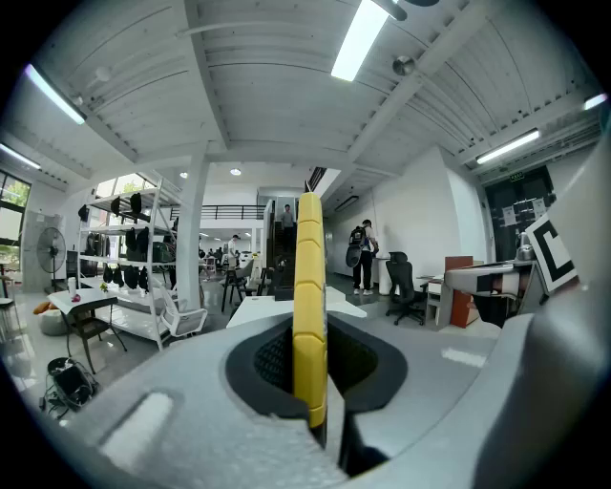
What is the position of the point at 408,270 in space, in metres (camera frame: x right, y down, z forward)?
(1.410, 0.435, 1.760)

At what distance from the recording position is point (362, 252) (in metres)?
2.835

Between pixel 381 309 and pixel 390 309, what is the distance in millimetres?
184

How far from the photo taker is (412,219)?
2.343 m

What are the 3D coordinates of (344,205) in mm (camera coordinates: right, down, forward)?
(1045, -984, 4006)

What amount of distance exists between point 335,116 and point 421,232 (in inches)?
91.16

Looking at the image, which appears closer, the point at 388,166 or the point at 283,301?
the point at 283,301

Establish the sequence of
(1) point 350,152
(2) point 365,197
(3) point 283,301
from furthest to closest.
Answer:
(2) point 365,197
(1) point 350,152
(3) point 283,301

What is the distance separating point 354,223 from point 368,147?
2.594m

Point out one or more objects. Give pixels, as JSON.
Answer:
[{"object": "utility knife", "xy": [310, 307]}]

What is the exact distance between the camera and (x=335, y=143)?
6.642ft

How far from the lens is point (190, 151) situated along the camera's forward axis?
1.625 meters

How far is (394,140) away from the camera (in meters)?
1.805

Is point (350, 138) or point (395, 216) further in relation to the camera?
point (395, 216)

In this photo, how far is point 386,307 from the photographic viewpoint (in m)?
2.186

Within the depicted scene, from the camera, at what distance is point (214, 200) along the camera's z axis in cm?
591.5

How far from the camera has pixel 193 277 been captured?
1585mm

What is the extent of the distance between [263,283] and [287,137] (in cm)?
218.9
